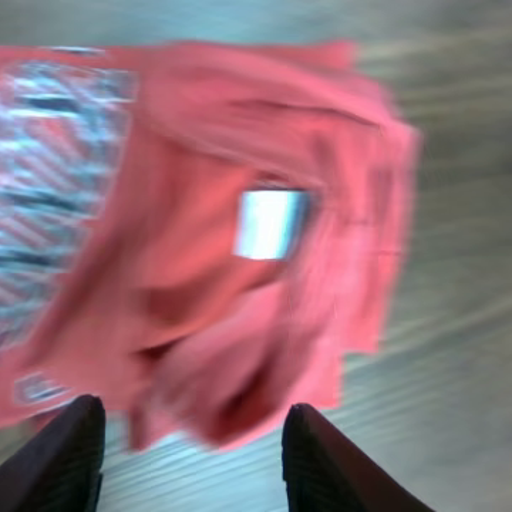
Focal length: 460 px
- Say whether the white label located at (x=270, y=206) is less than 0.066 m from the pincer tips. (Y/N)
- N.
